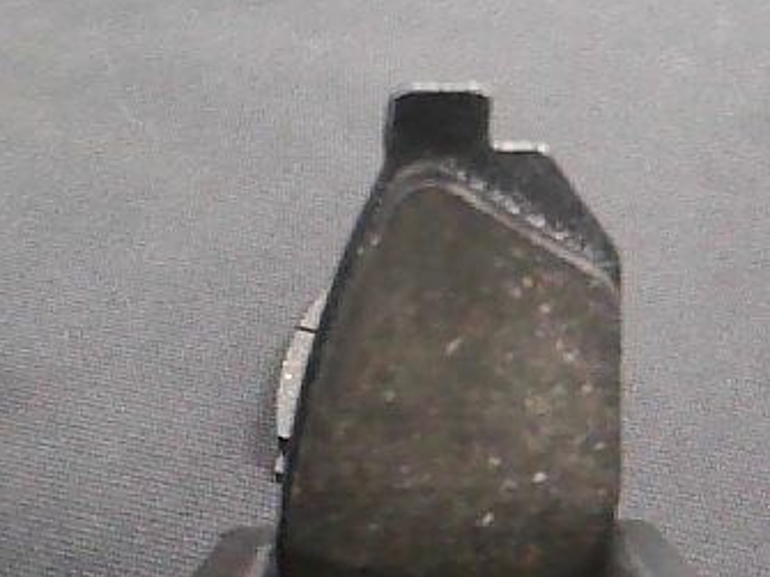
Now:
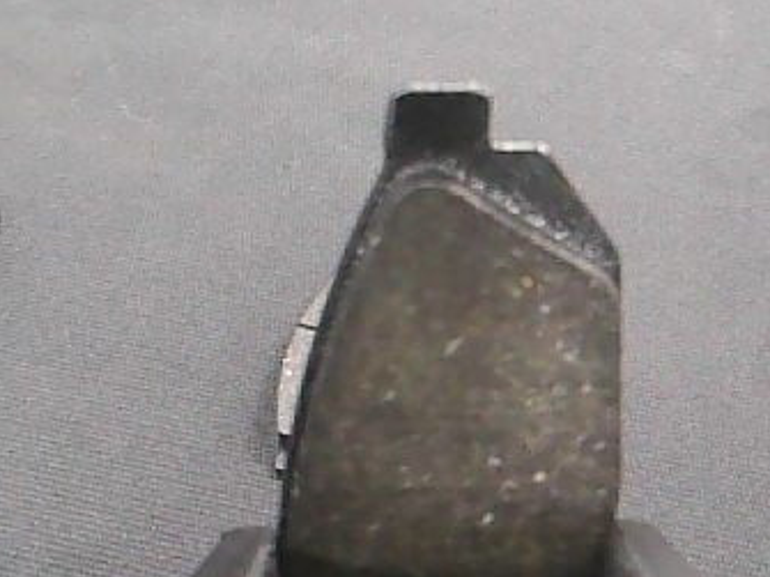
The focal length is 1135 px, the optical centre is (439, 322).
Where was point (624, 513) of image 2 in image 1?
[623, 514]
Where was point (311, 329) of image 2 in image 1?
[310, 332]
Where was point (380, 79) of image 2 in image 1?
[380, 81]
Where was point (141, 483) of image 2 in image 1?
[140, 487]
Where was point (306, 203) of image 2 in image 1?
[306, 205]
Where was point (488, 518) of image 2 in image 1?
moved
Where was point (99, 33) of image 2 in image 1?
[100, 35]
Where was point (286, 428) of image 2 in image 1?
[285, 431]
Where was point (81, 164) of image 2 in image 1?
[81, 166]
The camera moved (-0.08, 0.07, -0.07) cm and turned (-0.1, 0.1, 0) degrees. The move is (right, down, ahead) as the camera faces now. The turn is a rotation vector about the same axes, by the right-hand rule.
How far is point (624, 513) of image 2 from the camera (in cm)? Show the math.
Same point in image 1: (623, 514)
Lens distortion: small
Without the rotation = (623, 514) rotated by (0.1, -0.1, 0) degrees = (621, 512)
Disparity in x = 621 − 624 = -3 px, too small to triangulate
Depth ≈ 38.2 cm
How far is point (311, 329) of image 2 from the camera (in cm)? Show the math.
Same point in image 1: (310, 332)
Lens distortion: small
Without the rotation = (310, 332) rotated by (0.1, -0.1, 0) degrees = (308, 330)
Disparity in x = 308 − 311 = -3 px, too small to triangulate
Depth ≈ 42.2 cm
